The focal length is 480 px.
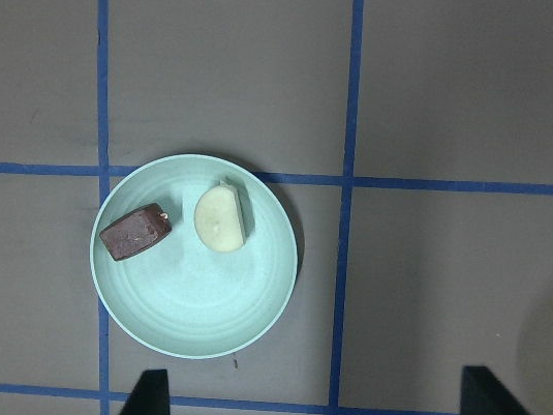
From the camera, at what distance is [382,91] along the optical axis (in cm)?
45.5

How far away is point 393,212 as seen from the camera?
46.9 cm

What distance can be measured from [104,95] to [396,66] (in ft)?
0.93

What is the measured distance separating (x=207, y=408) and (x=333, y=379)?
13.7 centimetres

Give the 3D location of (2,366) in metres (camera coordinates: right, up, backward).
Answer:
(-0.292, -0.170, -0.510)

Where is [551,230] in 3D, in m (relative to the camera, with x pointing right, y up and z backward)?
(0.268, -0.022, -0.465)

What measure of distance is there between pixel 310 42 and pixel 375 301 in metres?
0.26

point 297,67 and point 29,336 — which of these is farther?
point 29,336

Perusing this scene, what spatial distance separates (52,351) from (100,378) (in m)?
0.06

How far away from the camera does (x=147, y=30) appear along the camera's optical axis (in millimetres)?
457

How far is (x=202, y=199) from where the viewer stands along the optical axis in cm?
43.7

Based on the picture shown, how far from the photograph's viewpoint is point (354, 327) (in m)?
0.49

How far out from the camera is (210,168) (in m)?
0.46

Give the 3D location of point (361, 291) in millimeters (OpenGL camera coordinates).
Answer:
(85, -84, -481)

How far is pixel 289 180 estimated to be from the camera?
47.0cm

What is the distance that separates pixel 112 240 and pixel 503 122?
38.3cm

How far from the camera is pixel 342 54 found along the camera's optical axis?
452mm

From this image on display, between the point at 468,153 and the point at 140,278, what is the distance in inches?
13.64

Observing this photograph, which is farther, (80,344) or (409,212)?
(80,344)

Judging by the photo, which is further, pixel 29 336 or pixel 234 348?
pixel 29 336

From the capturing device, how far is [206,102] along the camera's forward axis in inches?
18.25
